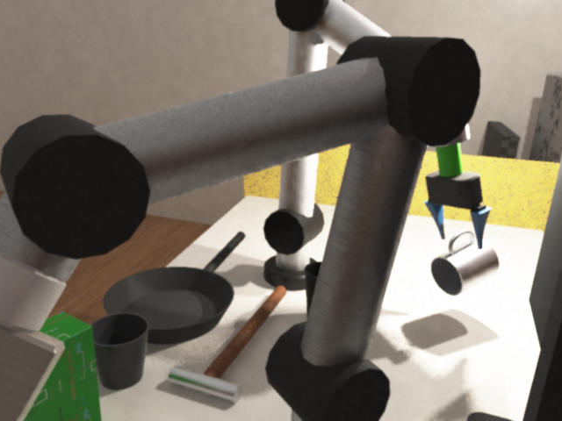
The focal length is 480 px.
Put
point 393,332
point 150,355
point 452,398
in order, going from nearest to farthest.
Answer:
point 452,398 < point 150,355 < point 393,332

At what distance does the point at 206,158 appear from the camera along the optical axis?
377mm

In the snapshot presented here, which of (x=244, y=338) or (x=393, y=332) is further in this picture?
(x=393, y=332)

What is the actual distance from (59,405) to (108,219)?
1.115 ft

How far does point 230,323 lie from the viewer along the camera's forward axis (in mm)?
911

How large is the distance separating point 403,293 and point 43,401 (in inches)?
28.84

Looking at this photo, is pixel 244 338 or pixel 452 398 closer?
pixel 452 398

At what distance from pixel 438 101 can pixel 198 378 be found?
20.80 inches

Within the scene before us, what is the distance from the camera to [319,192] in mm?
1610

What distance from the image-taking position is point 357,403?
1.563 ft

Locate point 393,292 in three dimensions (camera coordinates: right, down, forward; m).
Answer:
(0.246, 0.179, 1.053)

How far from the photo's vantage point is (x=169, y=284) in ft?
3.33

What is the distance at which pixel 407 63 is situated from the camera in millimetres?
394

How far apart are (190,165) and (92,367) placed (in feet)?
1.20

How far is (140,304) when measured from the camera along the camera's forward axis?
95.4cm

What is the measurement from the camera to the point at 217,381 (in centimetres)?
71.3

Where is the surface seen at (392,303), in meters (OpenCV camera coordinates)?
(0.233, 0.195, 1.005)

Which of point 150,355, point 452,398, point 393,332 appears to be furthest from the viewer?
point 393,332

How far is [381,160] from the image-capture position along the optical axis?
43.3 cm

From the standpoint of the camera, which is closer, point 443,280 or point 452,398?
point 452,398

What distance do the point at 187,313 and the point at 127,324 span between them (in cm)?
17.2

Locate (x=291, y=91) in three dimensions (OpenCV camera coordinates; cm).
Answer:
(0.9, -9.7, 39.5)

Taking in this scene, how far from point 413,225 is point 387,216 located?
3.479ft
